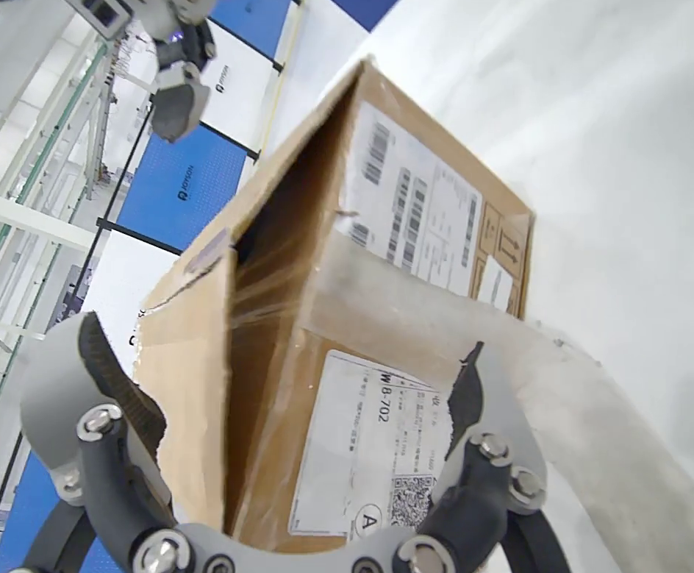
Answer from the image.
Query: Find the real distance, not the image one, between the surface at <152, 279> and the surface at <94, 62>. Give it in millimetres. No need to be exact. Just the number.
Result: 4479
Query: What's the z-distance of the surface at <556, 61> from the camera? Give it in millimetres. No need to be exact. Just the number.
Result: 314
Query: Estimate the distance that separates the surface at <144, 283> and the surface at <553, 12>. Give it in millimetres. No need to be exact. Just the number.
Result: 3017
